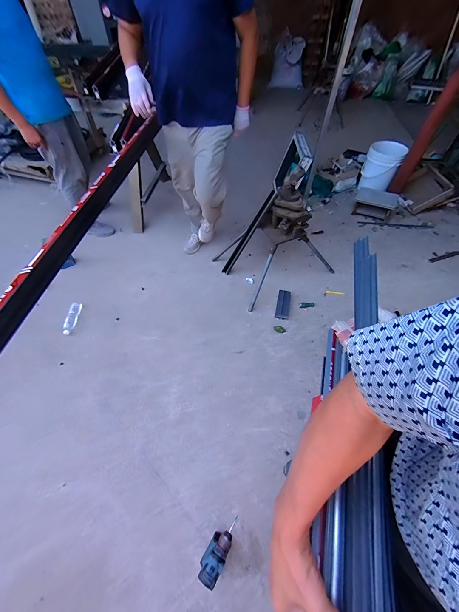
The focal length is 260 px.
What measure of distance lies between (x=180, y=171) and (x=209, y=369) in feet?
3.696

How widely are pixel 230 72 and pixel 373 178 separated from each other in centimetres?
170.1

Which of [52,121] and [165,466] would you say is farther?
[52,121]

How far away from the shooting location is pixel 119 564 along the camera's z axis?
0.956m

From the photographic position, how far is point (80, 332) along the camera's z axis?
4.984ft

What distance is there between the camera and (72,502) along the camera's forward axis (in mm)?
1057

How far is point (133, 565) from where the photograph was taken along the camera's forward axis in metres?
0.958

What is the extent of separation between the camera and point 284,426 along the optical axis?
124.8 centimetres

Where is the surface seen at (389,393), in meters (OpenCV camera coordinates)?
(0.149, 0.082, 0.242)

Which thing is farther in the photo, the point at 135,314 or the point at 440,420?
the point at 135,314

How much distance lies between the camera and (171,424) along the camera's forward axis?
1.248 m

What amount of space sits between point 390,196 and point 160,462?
2469 mm

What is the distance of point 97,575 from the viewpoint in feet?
3.073

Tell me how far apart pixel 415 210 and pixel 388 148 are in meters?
0.565

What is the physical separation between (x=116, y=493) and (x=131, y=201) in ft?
6.100

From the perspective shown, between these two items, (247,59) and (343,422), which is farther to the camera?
(247,59)

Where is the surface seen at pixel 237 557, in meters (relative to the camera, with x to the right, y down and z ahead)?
(0.029, 0.937, 0.968)

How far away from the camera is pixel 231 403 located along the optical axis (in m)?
1.310

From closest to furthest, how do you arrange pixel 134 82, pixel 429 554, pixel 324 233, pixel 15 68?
pixel 429 554 → pixel 134 82 → pixel 15 68 → pixel 324 233

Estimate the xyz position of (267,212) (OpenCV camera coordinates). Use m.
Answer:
(0.215, -0.536, 1.484)

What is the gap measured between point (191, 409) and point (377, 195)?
2150 millimetres

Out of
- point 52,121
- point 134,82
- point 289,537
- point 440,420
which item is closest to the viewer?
point 440,420

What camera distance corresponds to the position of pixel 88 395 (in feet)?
4.318
